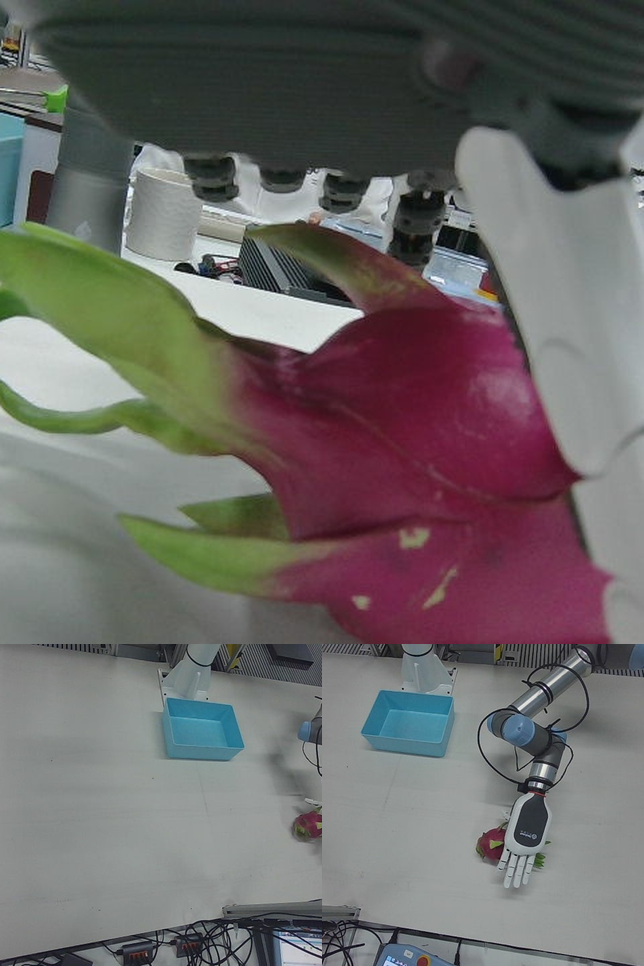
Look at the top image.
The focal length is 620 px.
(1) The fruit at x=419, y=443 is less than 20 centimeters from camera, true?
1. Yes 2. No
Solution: 1. Yes
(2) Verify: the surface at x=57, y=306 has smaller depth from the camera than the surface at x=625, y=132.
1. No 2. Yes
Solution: 1. No
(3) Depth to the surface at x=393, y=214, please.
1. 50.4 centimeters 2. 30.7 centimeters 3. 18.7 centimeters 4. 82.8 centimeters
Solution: 3. 18.7 centimeters
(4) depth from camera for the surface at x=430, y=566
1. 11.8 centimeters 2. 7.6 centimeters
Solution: 1. 11.8 centimeters
